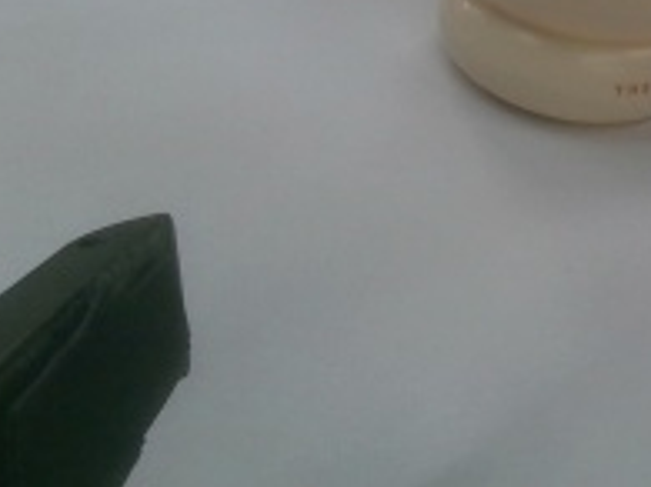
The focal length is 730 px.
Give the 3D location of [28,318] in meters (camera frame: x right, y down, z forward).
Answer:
(-0.025, 0.006, 0.067)

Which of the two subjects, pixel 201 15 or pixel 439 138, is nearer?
pixel 439 138

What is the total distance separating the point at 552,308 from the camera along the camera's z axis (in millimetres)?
186

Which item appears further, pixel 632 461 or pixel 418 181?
pixel 418 181

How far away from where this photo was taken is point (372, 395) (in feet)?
0.57

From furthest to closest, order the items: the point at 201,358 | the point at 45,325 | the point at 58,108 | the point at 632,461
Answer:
1. the point at 58,108
2. the point at 201,358
3. the point at 632,461
4. the point at 45,325

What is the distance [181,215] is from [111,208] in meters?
0.02

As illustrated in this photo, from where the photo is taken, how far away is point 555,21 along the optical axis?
0.681ft

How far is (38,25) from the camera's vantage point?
286 mm

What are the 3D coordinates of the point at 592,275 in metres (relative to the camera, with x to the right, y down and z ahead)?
(0.074, 0.009, 0.193)

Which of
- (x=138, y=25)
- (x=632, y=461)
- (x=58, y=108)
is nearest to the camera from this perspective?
(x=632, y=461)

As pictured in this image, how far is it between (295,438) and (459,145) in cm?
11.1

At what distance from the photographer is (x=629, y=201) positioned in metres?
0.21

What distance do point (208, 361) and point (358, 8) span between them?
17.0cm

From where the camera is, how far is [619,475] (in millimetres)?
155

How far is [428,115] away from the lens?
0.24 m

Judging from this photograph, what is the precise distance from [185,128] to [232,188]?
3.4cm

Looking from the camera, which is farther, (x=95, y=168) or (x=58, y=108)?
(x=58, y=108)

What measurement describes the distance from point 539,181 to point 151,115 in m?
0.13

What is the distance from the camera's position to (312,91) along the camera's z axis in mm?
253

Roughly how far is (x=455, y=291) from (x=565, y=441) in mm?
49

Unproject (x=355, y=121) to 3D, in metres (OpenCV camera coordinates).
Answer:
(0.011, -0.041, 0.242)

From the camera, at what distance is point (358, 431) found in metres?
0.17
